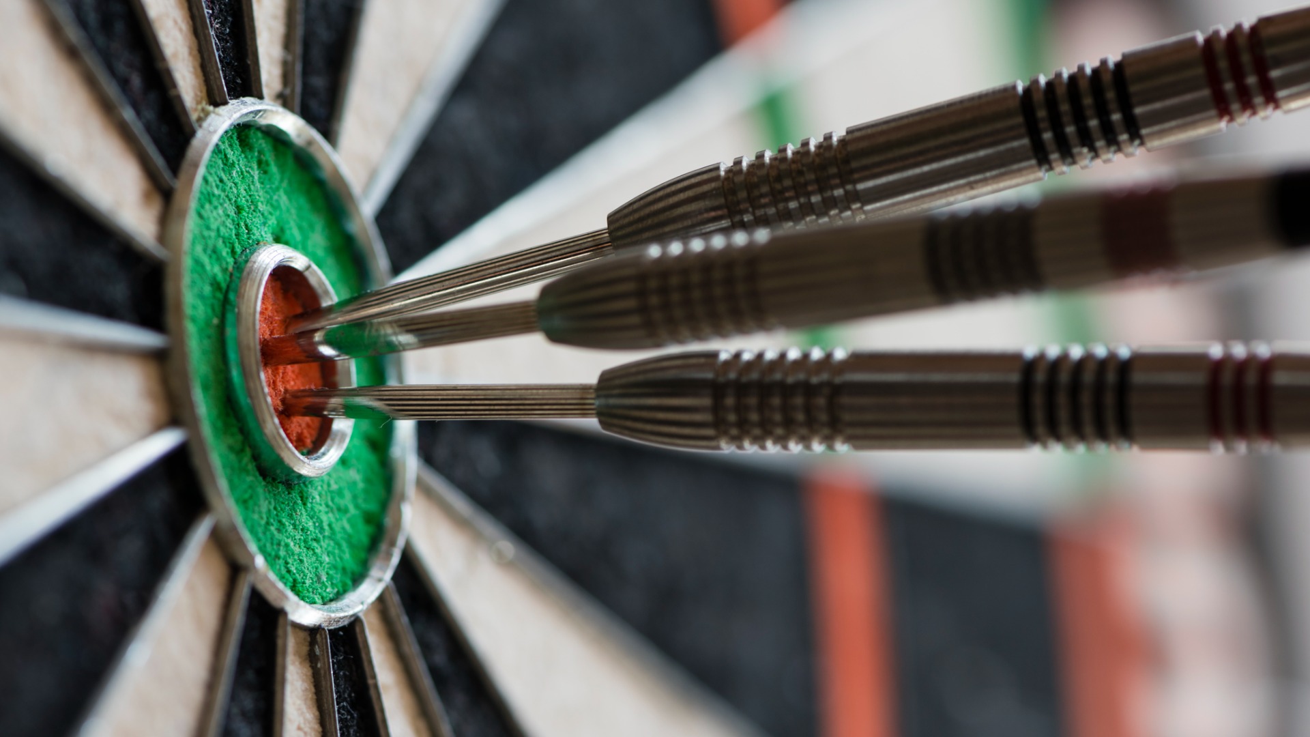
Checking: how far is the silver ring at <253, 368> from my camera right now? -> 11.1 cm
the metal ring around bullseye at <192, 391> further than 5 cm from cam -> yes
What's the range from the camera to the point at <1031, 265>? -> 9.3 cm
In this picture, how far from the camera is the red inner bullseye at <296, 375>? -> 11.8 cm
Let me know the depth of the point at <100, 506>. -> 10.4 cm
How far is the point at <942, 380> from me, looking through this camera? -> 9.9 cm
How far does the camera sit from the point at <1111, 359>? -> 9.7 cm
